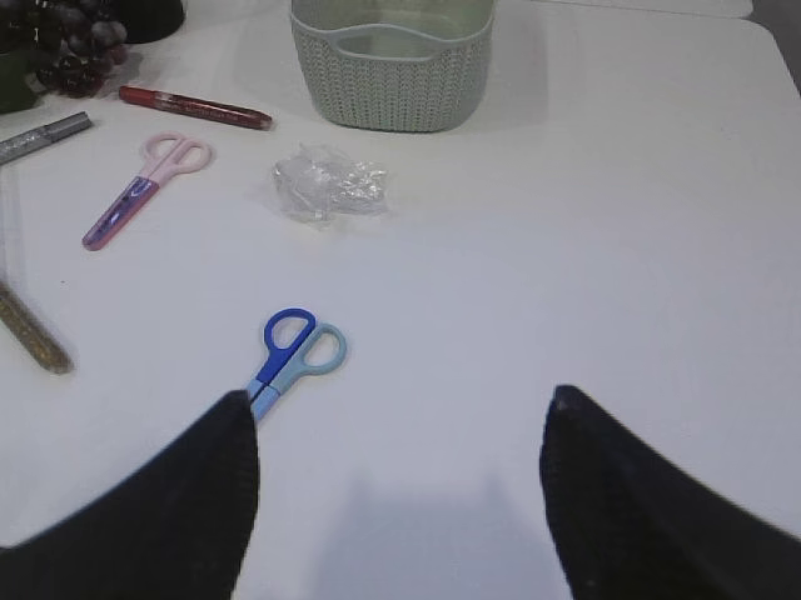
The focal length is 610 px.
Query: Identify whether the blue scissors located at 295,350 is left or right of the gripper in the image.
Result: left
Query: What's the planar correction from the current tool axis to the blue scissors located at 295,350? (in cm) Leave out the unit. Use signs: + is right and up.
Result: -5.8, -12.3
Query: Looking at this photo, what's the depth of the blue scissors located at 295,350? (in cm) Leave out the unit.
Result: 37.4
